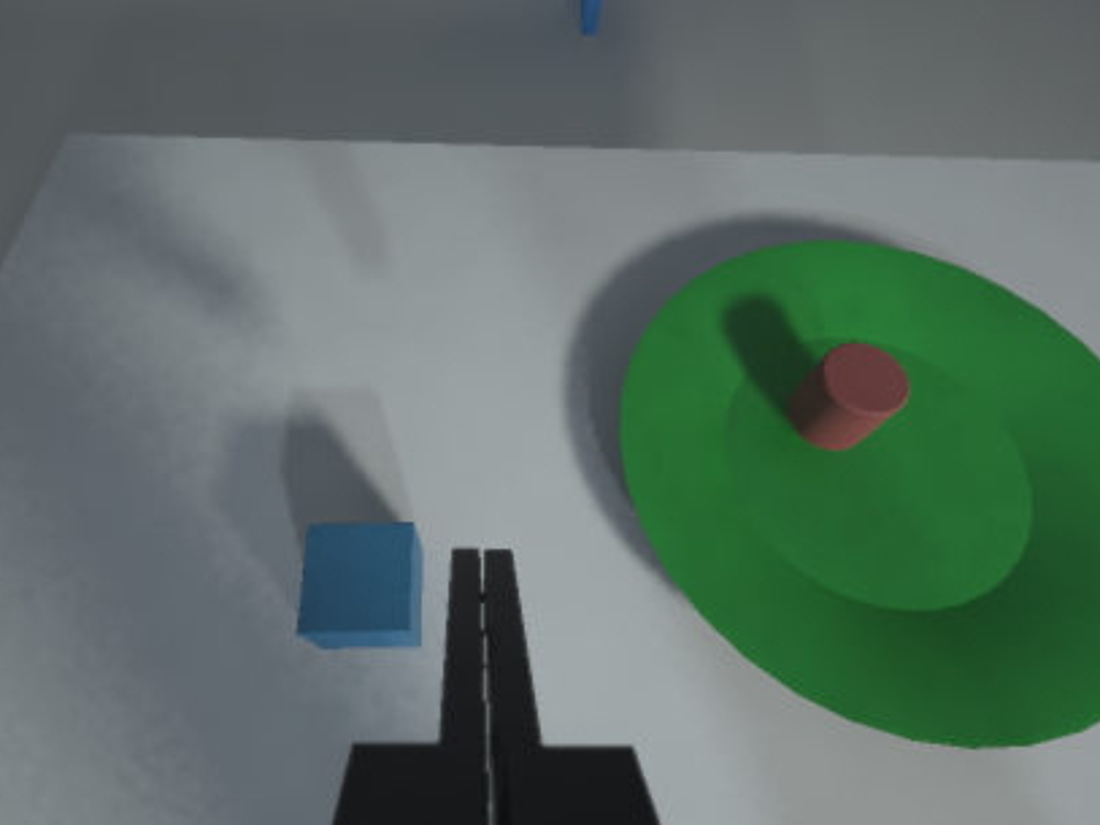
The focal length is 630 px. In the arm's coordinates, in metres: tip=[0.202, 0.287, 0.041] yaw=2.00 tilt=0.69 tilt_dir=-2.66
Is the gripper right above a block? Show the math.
Block: pixel (360, 585)
Where the gripper would land, going straight down: (483, 623)
Offset right in the image ~ -0.039 m
Offset up in the image ~ 0.006 m
Image right, in the arm's axes = (cos(yaw), sin(yaw)) = (cos(2.00), sin(2.00)) = (-0.416, 0.909)
Image up, in the arm's axes = (-sin(yaw), cos(yaw)) = (-0.909, -0.416)
Move = offset right * image right + offset up * image up = -0.039 * (-0.416, 0.909) + 0.006 * (-0.909, -0.416) = (0.011, -0.038) m
Goal = tip + move = (0.202, 0.287) + (0.011, -0.038) = (0.213, 0.249) m
Distance to move = sqrt(0.011**2 + (-0.038)**2) = 0.040 m
Lined up (within 0.02 m)? 0.040 >= 0.02, so no
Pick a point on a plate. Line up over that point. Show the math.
Plate: pixel (922, 526)
Where the gripper would land, going straight down: (483, 623)
Offset right in the image ~ 0.166 m
Offset up in the image ~ 0.036 m
Image right, in the arm's axes = (cos(yaw), sin(yaw)) = (cos(2.00), sin(2.00)) = (-0.416, 0.909)
Image up, in the arm's axes = (-sin(yaw), cos(yaw)) = (-0.909, -0.416)
Move = offset right * image right + offset up * image up = 0.166 * (-0.416, 0.909) + 0.036 * (-0.909, -0.416) = (-0.102, 0.136) m
Goal = tip + move = (0.202, 0.287) + (-0.102, 0.136) = (0.100, 0.423) m
Distance to move = sqrt((-0.102)**2 + 0.136**2) = 0.170 m
Lined up to begin with (within 0.02 m)? 0.170 >= 0.02, so no
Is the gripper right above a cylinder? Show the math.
Cylinder: pixel (847, 396)
Where the gripper would land, going straight down: (483, 623)
Offset right in the image ~ 0.131 m
Offset up in the image ~ 0.075 m
Image right, in the arm's axes = (cos(yaw), sin(yaw)) = (cos(2.00), sin(2.00)) = (-0.416, 0.909)
Image up, in the arm's axes = (-sin(yaw), cos(yaw)) = (-0.909, -0.416)
Move = offset right * image right + offset up * image up = 0.131 * (-0.416, 0.909) + 0.075 * (-0.909, -0.416) = (-0.123, 0.088) m
Goal = tip + move = (0.202, 0.287) + (-0.123, 0.088) = (0.079, 0.375) m
Distance to move = sqrt((-0.123)**2 + 0.088**2) = 0.151 m
Lined up (within 0.02 m)? 0.151 >= 0.02, so no
